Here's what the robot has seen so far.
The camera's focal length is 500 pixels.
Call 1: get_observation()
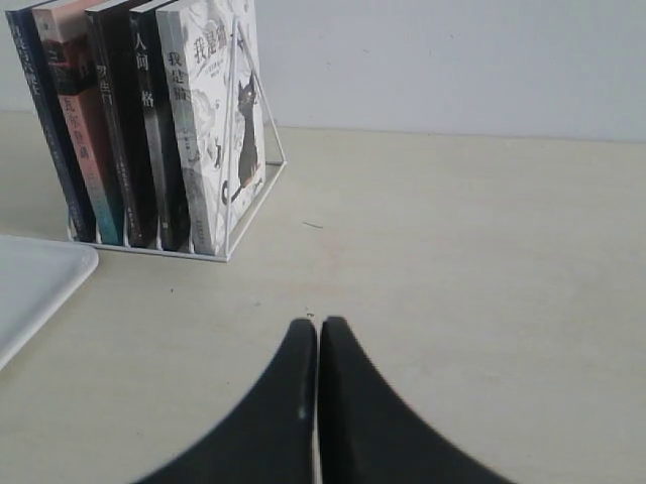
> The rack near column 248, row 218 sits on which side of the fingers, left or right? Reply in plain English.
The rack near column 248, row 218 lies to the gripper's left.
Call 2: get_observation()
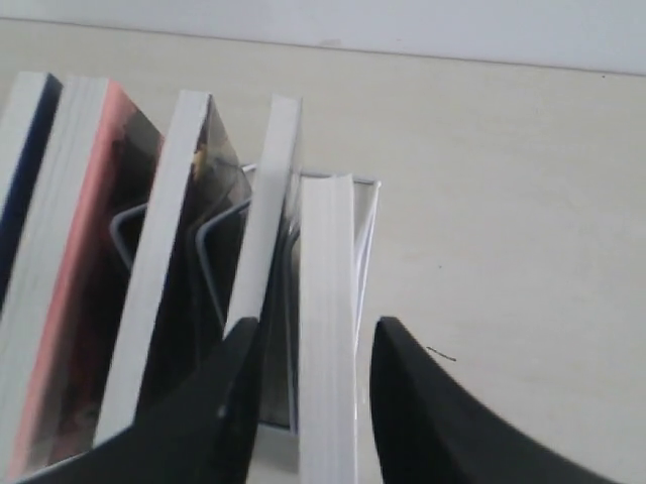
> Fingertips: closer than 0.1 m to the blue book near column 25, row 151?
no
